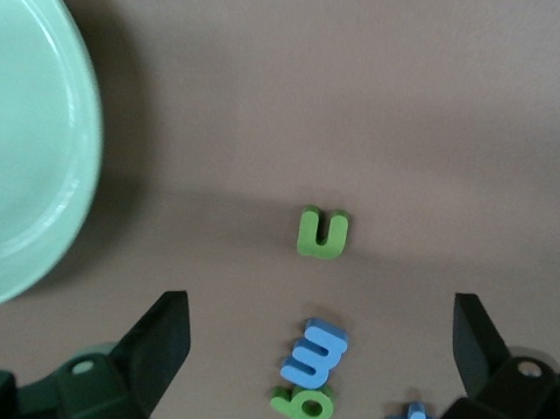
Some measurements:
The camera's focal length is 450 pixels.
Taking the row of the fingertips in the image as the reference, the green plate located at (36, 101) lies above it.
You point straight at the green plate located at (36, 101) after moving 5 inches left and 3 inches up.
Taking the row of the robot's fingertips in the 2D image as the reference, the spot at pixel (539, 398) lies below it.
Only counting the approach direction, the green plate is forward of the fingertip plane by 2 inches.
